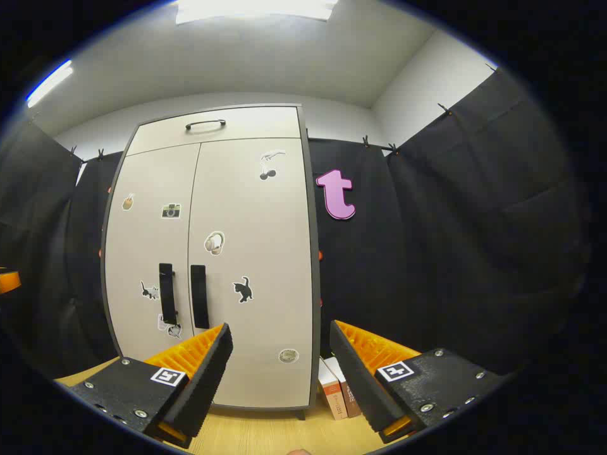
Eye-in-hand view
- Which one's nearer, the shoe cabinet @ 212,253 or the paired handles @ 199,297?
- the paired handles
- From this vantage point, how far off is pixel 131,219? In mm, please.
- 377 millimetres
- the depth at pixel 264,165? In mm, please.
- 472 millimetres
